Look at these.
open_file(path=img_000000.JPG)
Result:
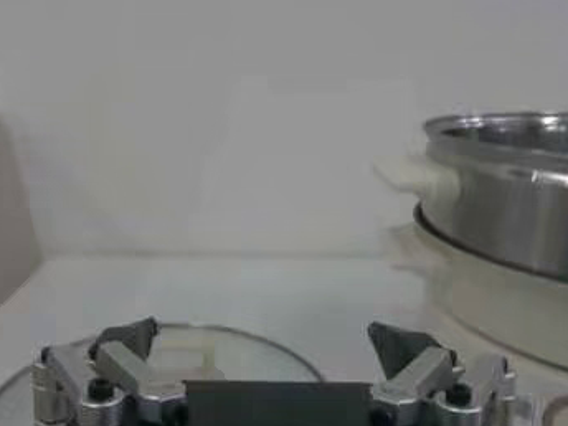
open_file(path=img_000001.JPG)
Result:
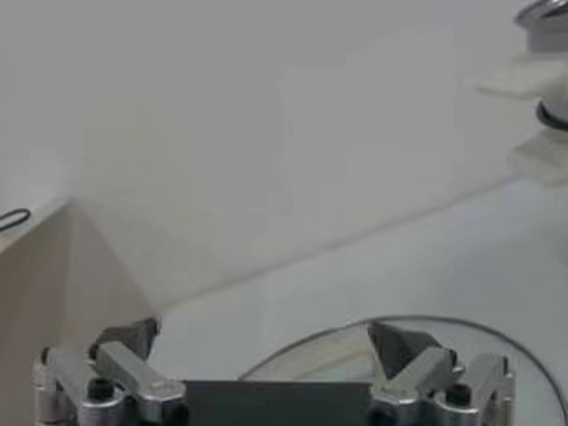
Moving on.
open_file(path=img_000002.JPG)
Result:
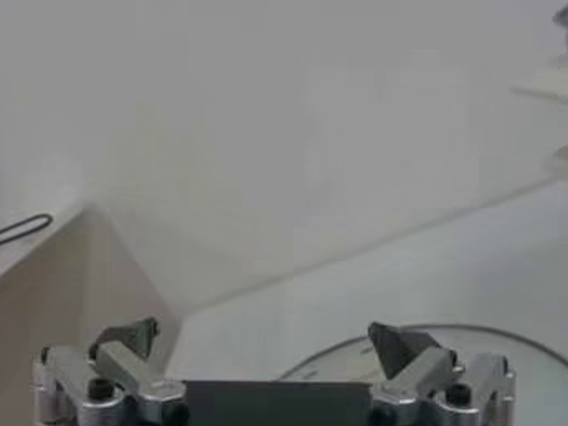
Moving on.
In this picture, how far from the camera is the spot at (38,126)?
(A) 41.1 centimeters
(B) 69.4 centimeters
(B) 69.4 centimeters
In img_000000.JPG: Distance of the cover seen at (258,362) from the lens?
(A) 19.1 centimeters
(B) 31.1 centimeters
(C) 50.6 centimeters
(C) 50.6 centimeters
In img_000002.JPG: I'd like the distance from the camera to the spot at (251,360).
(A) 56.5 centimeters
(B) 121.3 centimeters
(A) 56.5 centimeters
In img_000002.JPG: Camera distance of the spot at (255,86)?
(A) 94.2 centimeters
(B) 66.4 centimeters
(B) 66.4 centimeters
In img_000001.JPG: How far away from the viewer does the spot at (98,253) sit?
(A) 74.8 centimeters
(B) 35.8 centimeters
(A) 74.8 centimeters
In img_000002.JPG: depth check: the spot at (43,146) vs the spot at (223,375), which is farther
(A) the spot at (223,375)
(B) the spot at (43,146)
(B) the spot at (43,146)
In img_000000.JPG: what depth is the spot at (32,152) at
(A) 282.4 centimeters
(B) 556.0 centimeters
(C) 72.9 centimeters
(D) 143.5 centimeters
(C) 72.9 centimeters
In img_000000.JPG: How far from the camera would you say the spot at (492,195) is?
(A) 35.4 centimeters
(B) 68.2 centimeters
(A) 35.4 centimeters
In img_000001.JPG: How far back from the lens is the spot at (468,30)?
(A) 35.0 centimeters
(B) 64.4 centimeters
(B) 64.4 centimeters
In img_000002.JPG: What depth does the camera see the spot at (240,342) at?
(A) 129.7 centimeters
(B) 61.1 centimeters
(B) 61.1 centimeters
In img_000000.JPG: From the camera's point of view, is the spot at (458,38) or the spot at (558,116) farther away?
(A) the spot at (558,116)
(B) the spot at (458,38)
(B) the spot at (458,38)
